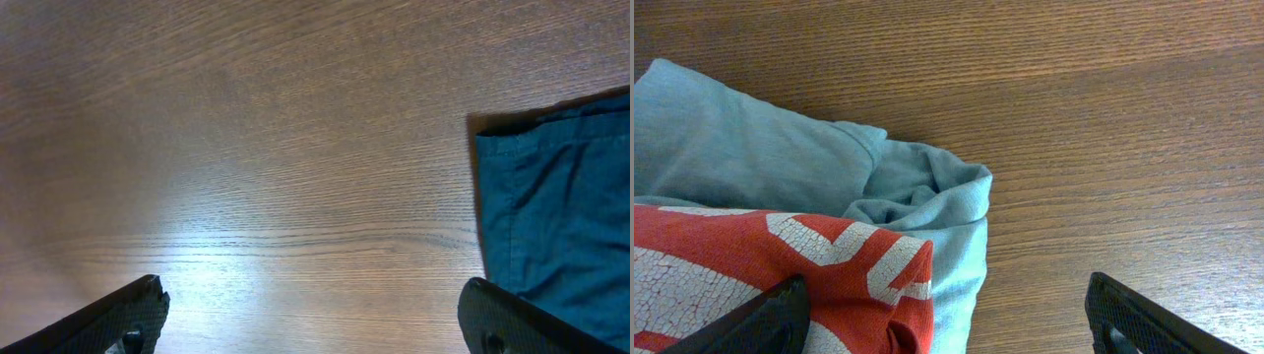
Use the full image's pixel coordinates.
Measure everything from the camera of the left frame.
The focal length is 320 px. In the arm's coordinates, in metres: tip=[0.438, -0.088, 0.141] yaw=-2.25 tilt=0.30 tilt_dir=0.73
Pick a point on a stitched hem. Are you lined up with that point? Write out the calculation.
Stitched hem: pixel (498, 209)
Spot straight below the gripper: (375, 150)
Offset right in the picture: about 0.084 m
Offset up in the picture: about -0.030 m
Picture right, in the arm's axes = (cos(yaw), sin(yaw)) = (cos(-2.25), sin(-2.25)) = (-0.628, -0.778)
Picture up, in the arm's axes = (-sin(yaw), cos(yaw)) = (0.778, -0.628)
Move = offset right * picture right + offset up * picture up = 0.084 * (-0.628, -0.778) + (-0.030) * (0.778, -0.628) = (-0.076, -0.047) m
Goal = tip + move = (0.438, -0.088) + (-0.076, -0.047) = (0.362, -0.135) m
Length of the move = sqrt((-0.076)^2 + (-0.047)^2) = 0.089 m
Lined up (within 0.02 m)? 0.089 >= 0.02, so no
